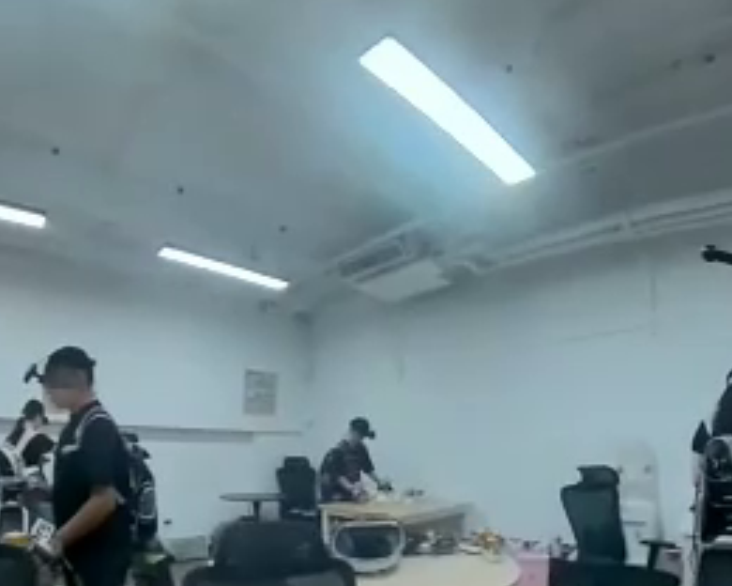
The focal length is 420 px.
distance from camera to the spot at [491, 80] = 2.69 metres
true distance the spot at [491, 80] to the spot at [547, 150] = 0.81 metres
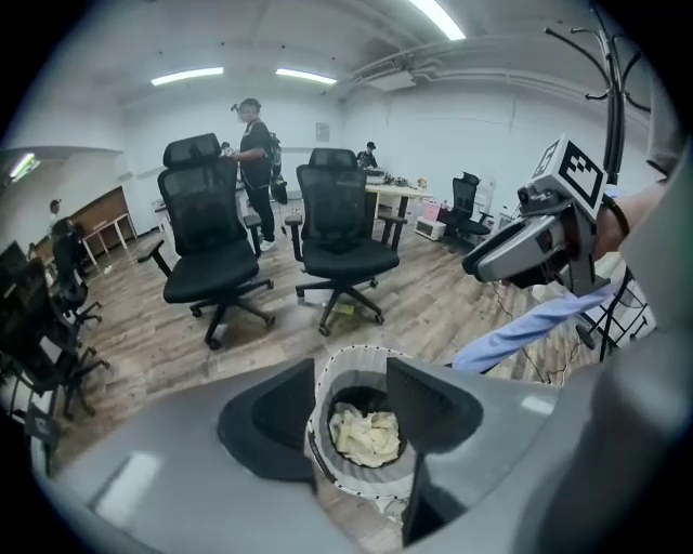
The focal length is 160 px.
distance from camera to the spot at [423, 279] = 1.48 metres
true distance the spot at [407, 289] to the spot at [286, 237] = 1.64 metres
